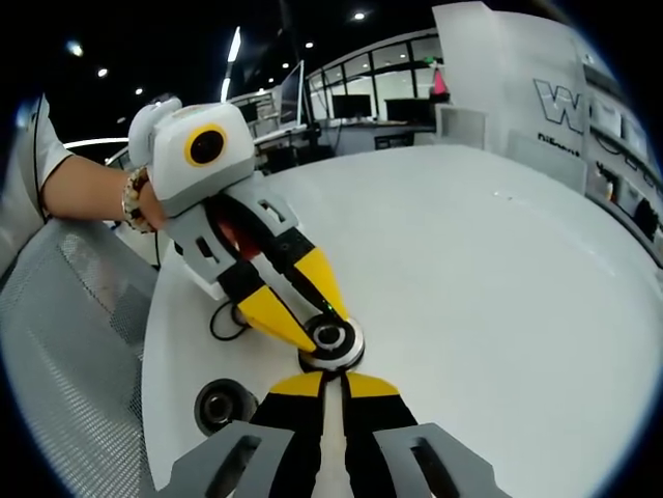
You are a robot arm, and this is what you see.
Relative to the camera, the metal wheel @ <328, 338> sits at a depth of 5.0 in.
Depth-wise, of the spot at pixel <407, 220> and the spot at pixel <274, 93>, the nearer is the spot at pixel <407, 220>.
In the real scene, the spot at pixel <407, 220> and the spot at pixel <174, 277> are separated by 12.3 in, point to point.
The camera's distance to the spot at pixel <296, 208> comes out to 13.2 in.
Between the spot at pixel <255, 277> and the spot at pixel <391, 191>, the one that lies farther from the camera is the spot at pixel <391, 191>.
The spot at pixel <296, 110> sits 22.6 in from the camera.
The range from the camera to the spot at pixel <174, 277> is 9.1 in.
